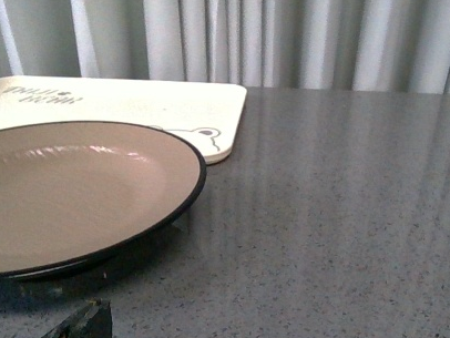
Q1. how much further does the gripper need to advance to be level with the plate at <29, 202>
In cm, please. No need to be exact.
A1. 22 centimeters

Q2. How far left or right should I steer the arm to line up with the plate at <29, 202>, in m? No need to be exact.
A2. Left 0.17 meters

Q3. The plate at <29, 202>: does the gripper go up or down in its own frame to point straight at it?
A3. Down

